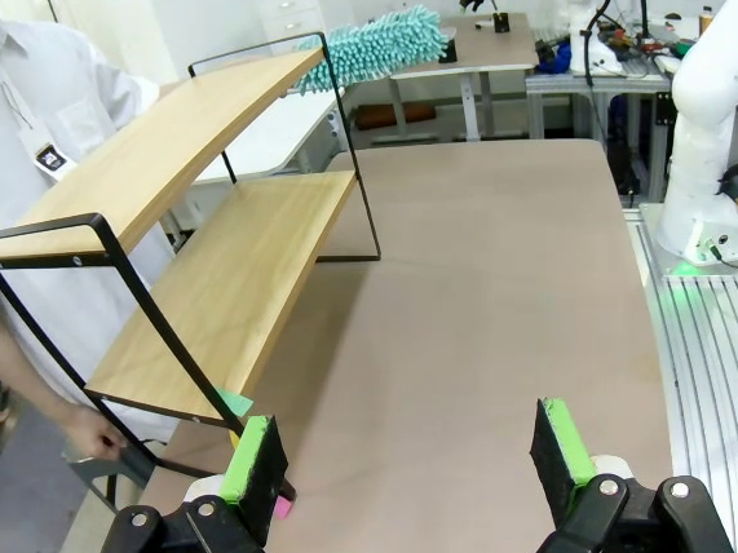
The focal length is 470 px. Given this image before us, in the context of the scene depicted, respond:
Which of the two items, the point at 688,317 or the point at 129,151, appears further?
the point at 688,317

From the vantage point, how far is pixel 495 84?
3.306m

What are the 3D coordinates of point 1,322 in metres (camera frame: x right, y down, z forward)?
(-0.506, 0.062, 0.505)

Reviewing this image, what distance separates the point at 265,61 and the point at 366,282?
13.75 inches

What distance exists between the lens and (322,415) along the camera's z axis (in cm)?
54.2

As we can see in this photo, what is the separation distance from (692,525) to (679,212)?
0.841 metres

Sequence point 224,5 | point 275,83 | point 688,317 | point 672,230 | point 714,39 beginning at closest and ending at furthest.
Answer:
point 275,83
point 714,39
point 688,317
point 672,230
point 224,5

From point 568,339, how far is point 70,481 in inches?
74.26

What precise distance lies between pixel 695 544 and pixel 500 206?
75.5 centimetres

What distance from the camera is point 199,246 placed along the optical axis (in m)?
0.580

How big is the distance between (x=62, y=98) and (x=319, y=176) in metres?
0.420

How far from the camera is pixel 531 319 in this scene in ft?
1.899

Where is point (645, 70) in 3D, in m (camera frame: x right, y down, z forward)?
(1.116, -0.838, 1.541)

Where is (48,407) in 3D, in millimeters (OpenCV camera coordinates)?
(-481, 195, 569)

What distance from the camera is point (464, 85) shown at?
72.48 inches

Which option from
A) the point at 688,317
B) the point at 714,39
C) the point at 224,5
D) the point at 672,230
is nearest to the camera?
the point at 714,39

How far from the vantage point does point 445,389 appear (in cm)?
53.0

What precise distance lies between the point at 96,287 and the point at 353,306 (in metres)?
0.384

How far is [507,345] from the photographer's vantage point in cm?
55.8

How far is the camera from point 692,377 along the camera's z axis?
1.918 ft

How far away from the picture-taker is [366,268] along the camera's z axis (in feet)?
2.402

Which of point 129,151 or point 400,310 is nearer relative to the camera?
point 129,151

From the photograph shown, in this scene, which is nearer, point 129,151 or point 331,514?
point 129,151
